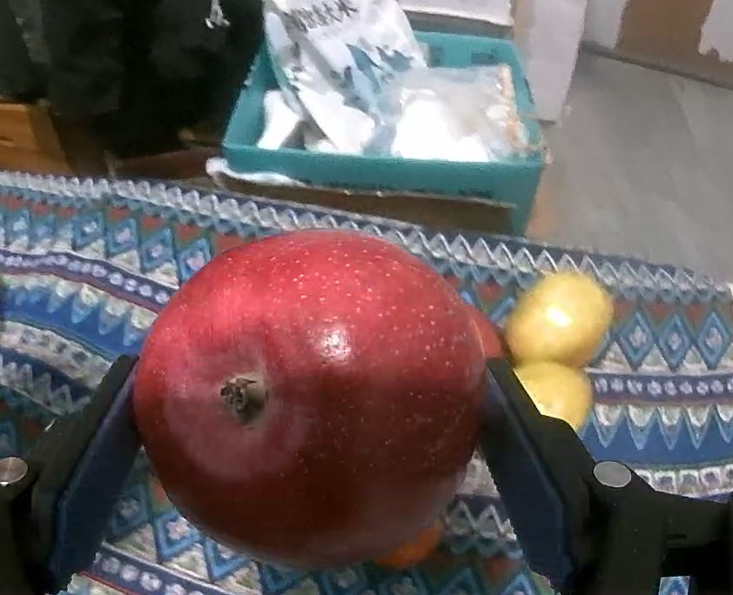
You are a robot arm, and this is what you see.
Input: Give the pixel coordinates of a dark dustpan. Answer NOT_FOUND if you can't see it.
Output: NOT_FOUND
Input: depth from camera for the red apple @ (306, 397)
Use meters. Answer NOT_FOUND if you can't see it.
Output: 0.076
